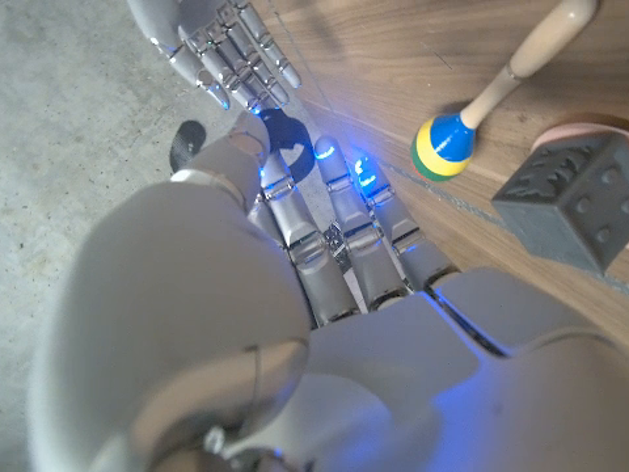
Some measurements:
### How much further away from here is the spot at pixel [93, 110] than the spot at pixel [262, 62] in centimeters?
31.6 centimeters

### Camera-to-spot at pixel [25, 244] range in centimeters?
71.9 centimeters

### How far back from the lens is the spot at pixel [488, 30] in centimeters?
19.0 centimeters

